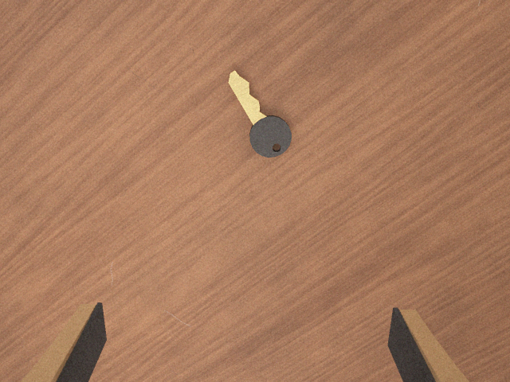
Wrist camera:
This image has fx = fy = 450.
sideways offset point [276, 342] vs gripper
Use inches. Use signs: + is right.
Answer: 0.7
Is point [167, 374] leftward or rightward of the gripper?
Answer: left
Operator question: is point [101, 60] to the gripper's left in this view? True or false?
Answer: true
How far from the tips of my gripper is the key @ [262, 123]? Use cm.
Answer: 10.7
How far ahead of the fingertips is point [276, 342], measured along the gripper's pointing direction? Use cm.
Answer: 10.4
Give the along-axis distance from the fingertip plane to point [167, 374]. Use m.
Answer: 0.102
